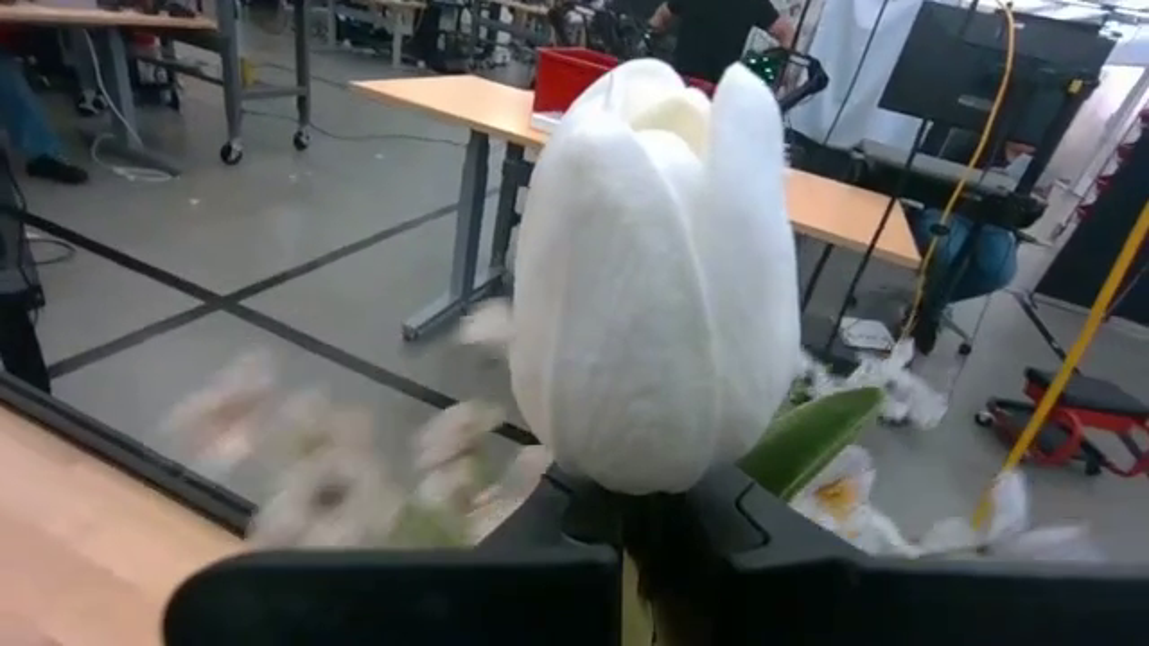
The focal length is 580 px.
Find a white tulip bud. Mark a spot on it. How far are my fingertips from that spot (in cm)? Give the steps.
Where the fingertips would meet: at (632, 424), depth: about 10.9 cm
White tulip bud: at (656, 270), depth: about 7.1 cm
Ahead = object depth - fingertip depth = 7.1 - 10.9 = -3.8 cm
Right of the fingertips: about -0.1 cm
Down from the fingertips: about -2.5 cm
Distance = sqrt(ahead^2 + right^2 + down^2) = sqrt((-3.8)^2 + (-0.1)^2 + (-2.5)^2) = 4.5 cm
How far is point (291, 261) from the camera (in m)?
2.436
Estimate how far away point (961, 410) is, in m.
2.818
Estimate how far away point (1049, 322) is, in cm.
397.5
